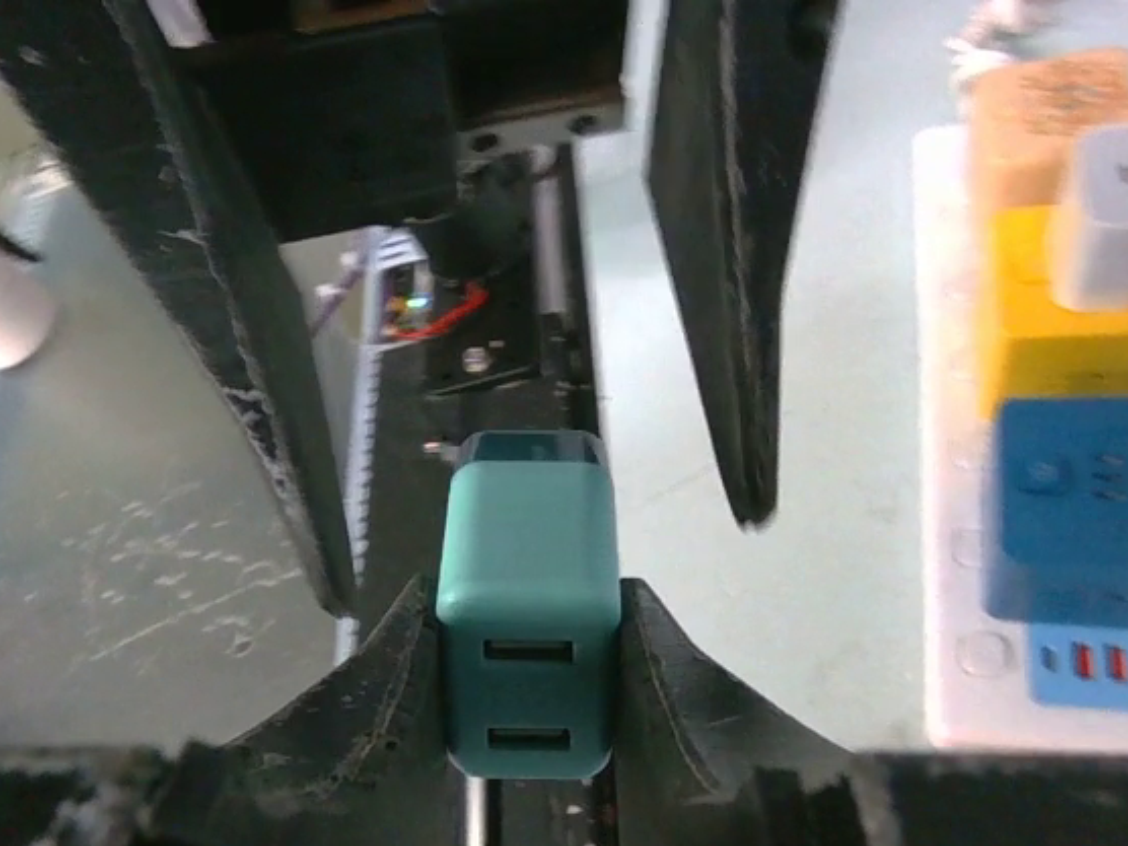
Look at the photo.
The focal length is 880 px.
**Question:** If the camera fired its flash, would the teal plug seen at (526, 603) catch less of that light than the white power strip seen at (987, 715)?
**Answer:** no

**Question:** Which side of the frame, left or right, holds the white power strip seen at (987, 715)?
**Answer:** right

**Question:** In a swap of the teal plug seen at (526, 603) and the white charger seen at (1122, 207), is the teal plug seen at (526, 603)'s trip across the image toward the left or right?
**Answer:** right

**Question:** Is the white power strip seen at (987, 715)'s center x pixel coordinate less than the teal plug seen at (526, 603)'s?
**Answer:** no

**Question:** Scanning the photo from top to bottom, do you reach the teal plug seen at (526, 603) before the white charger seen at (1122, 207)?
**Answer:** no

**Question:** To tow the white charger seen at (1122, 207) toward the nearer side edge of the picture, do you pull it left?
**Answer:** no

